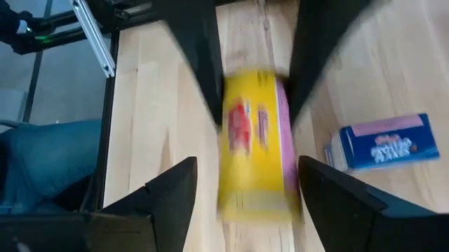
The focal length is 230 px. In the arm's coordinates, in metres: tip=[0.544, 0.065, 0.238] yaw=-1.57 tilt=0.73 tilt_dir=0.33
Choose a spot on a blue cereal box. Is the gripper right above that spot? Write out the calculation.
Blue cereal box: at (377, 143)
Where the gripper would land: (250, 165)
Offset right in the image ≈ 0.091 m
Offset up in the image ≈ 0.031 m
Image right, in the arm's axes = (cos(yaw), sin(yaw)) = (cos(-1.57), sin(-1.57)) = (0.001, -1.000)
Image up, in the arm's axes = (-sin(yaw), cos(yaw)) = (1.000, 0.001)
Move = offset right × image right + offset up × image up = 0.091 × (0.001, -1.000) + 0.031 × (1.000, 0.001) = (0.031, -0.091) m
Goal = tip + move = (0.544, 0.065) + (0.031, -0.091) = (0.575, -0.026) m
Length of the move = √(0.031² + (-0.091)²) = 0.096 m
Lined up (within 0.02 m)? 0.096 ≥ 0.02, so no
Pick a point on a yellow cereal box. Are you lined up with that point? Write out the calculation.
Yellow cereal box: at (257, 189)
Where the gripper would land: (250, 165)
Offset right in the image ≈ 0.006 m
Offset up in the image ≈ -0.012 m
Image right, in the arm's axes = (cos(yaw), sin(yaw)) = (cos(-1.57), sin(-1.57)) = (0.001, -1.000)
Image up, in the arm's axes = (-sin(yaw), cos(yaw)) = (1.000, 0.001)
Move = offset right × image right + offset up × image up = 0.006 × (0.001, -1.000) + (-0.012) × (1.000, 0.001) = (-0.012, -0.006) m
Goal = tip + move = (0.544, 0.065) + (-0.012, -0.006) = (0.532, 0.059) m
Length of the move = √((-0.012)² + (-0.006)²) = 0.013 m
Lined up (within 0.02 m)? 0.013 < 0.02, so yes
